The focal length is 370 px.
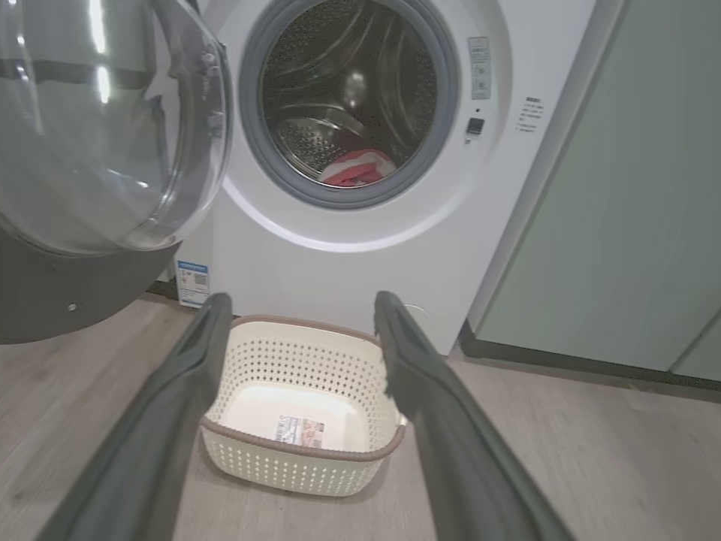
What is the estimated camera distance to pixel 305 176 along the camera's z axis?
65.2 centimetres

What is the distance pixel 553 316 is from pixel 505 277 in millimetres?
137

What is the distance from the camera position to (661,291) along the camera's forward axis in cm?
71.3

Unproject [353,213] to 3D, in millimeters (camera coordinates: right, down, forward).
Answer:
(-13, -104, 668)

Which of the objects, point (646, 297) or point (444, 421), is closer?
point (444, 421)

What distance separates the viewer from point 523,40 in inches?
19.49

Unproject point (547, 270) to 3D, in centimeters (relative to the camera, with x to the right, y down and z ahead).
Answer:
(33.1, 0.0, 69.8)

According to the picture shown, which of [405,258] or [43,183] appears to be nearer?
[43,183]

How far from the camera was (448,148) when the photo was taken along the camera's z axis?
0.595m

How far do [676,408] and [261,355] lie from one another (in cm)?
90.4

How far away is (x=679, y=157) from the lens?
580mm

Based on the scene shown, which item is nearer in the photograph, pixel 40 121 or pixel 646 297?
pixel 40 121

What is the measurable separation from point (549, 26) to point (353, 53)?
26.2 centimetres

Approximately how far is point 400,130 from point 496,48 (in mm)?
170

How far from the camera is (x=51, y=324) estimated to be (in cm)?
33.4

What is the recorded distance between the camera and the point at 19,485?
0.468 meters

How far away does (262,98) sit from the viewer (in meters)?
0.574

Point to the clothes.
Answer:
(357, 169)
